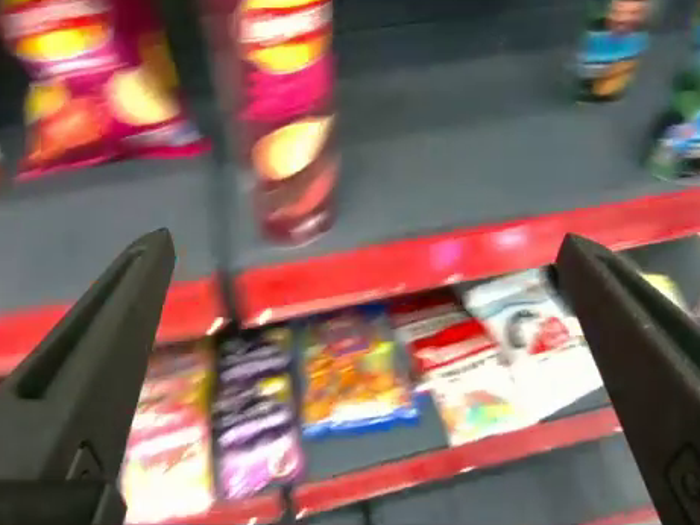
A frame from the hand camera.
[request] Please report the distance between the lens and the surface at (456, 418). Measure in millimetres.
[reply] That's 694 mm.
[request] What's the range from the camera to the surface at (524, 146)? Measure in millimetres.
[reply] The camera is 461 mm from the surface at (524, 146).
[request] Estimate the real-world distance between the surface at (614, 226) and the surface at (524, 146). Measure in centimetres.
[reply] Roughly 11.0 cm.
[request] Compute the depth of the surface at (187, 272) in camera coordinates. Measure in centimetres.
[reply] The depth is 35.3 cm.
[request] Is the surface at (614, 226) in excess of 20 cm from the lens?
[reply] Yes.
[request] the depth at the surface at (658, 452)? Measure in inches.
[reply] It's about 3.5 in away.
